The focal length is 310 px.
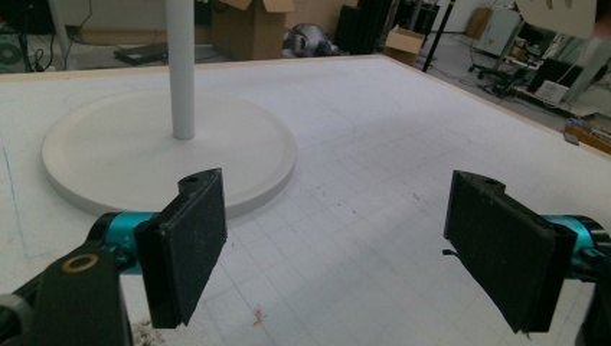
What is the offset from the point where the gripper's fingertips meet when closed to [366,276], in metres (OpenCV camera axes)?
(0.032, 0.062, 0.098)

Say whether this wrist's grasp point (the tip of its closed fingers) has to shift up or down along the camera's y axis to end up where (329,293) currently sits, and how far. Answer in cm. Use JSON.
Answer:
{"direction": "down", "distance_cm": 6.8}

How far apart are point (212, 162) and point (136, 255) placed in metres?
0.198

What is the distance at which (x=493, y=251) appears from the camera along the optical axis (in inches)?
3.11

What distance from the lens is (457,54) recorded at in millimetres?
3600

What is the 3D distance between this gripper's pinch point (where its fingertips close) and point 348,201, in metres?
0.163

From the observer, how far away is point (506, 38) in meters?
3.366

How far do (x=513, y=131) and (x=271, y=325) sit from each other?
492 millimetres

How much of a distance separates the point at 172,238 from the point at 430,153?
1.170ft

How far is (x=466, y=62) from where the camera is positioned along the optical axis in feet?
11.235

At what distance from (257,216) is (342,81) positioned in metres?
0.358

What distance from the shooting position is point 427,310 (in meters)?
0.199

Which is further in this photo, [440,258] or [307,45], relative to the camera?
[307,45]

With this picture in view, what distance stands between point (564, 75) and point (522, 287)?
136.17 inches

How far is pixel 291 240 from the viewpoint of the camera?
225mm

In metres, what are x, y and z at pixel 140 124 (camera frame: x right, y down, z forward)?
(-0.154, -0.045, 0.290)

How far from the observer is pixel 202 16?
2.306m

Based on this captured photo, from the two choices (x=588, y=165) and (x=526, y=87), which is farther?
(x=526, y=87)

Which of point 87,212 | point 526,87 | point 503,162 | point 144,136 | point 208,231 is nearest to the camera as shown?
point 208,231

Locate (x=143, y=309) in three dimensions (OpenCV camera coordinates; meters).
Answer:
(-0.087, 0.073, 0.167)

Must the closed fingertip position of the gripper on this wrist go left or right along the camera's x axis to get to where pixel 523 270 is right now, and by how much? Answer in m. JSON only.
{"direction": "right", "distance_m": 0.039}

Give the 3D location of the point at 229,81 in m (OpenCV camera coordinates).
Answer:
(-0.106, -0.128, 0.438)

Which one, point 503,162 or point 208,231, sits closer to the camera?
point 208,231

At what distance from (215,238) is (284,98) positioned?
1.160ft

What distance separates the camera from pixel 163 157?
257 mm

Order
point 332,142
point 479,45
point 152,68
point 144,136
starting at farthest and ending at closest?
point 479,45
point 152,68
point 332,142
point 144,136

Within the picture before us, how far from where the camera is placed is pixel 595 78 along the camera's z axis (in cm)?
296.6
